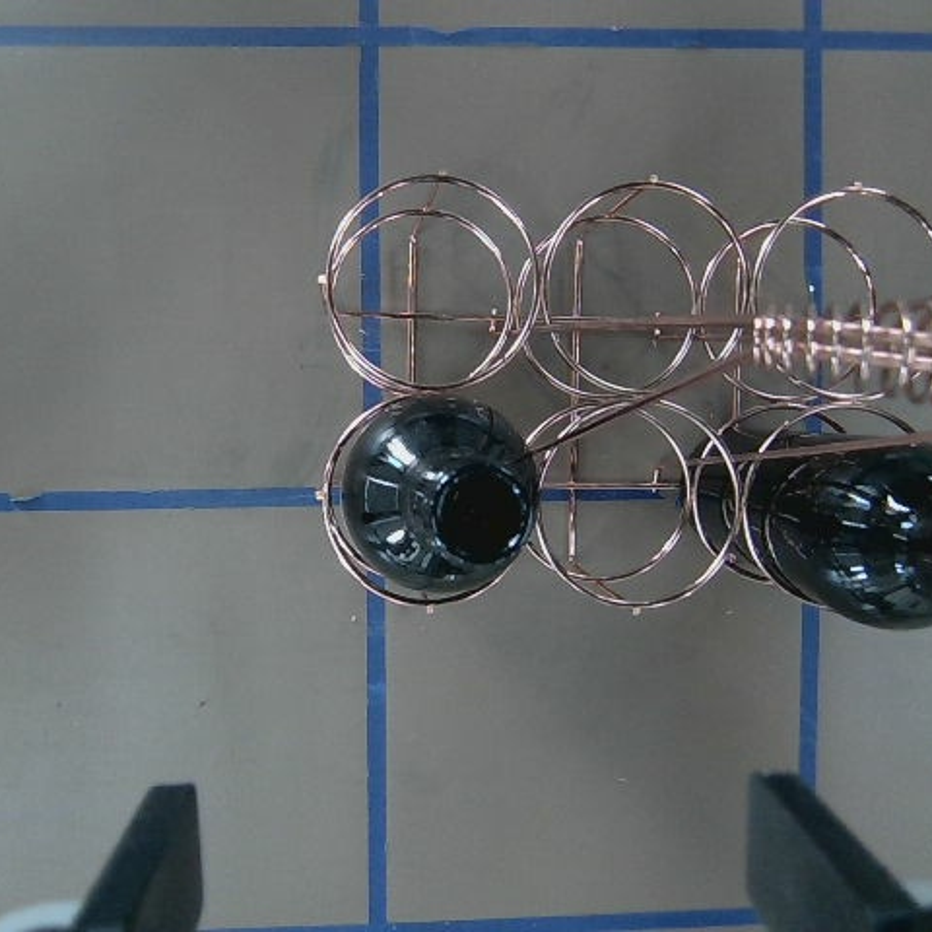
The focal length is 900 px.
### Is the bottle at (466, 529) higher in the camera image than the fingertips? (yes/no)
yes

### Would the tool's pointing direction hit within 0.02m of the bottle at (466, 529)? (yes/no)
no

